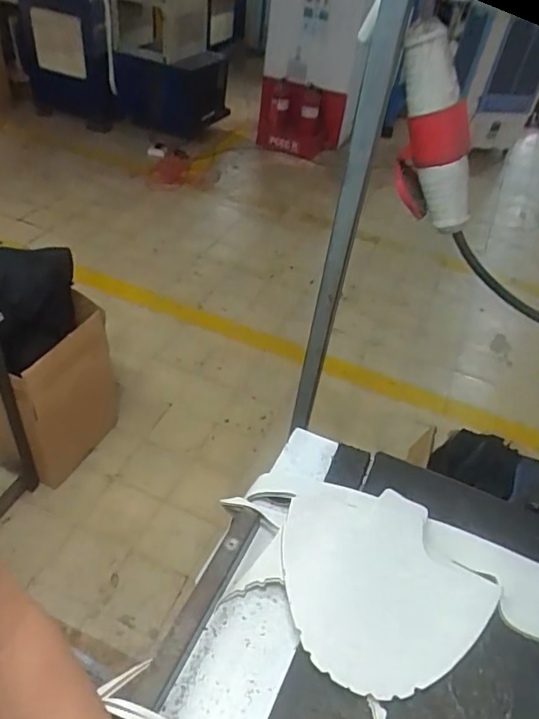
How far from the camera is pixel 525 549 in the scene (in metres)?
0.64

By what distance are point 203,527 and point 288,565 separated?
120.9cm

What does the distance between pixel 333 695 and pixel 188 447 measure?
4.687 feet

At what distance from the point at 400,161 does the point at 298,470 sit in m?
0.42

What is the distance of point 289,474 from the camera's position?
28.15 inches

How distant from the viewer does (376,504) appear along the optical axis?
2.156 feet

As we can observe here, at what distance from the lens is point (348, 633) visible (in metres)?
0.52

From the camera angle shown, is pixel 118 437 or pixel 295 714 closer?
pixel 295 714

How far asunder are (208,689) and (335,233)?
1.882 ft

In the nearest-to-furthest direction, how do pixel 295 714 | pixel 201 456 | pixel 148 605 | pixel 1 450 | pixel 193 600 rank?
pixel 295 714, pixel 193 600, pixel 148 605, pixel 1 450, pixel 201 456

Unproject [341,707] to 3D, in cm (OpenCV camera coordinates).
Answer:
(6.7, 32.3, 49.6)

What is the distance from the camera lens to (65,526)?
163.6 centimetres

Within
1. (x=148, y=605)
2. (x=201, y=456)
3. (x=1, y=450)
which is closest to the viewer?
(x=148, y=605)

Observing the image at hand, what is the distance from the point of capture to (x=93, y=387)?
68.38 inches

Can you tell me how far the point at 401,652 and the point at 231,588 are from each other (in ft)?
0.62

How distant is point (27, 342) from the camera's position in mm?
1455

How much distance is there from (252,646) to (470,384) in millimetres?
2060

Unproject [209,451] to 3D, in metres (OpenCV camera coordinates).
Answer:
(-0.208, 0.321, 1.893)

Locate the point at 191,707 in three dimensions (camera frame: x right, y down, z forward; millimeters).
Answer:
(-74, 331, 504)

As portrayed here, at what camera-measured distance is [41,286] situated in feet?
4.38

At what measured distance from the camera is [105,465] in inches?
72.61

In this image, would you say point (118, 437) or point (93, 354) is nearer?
point (93, 354)

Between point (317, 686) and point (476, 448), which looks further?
point (476, 448)
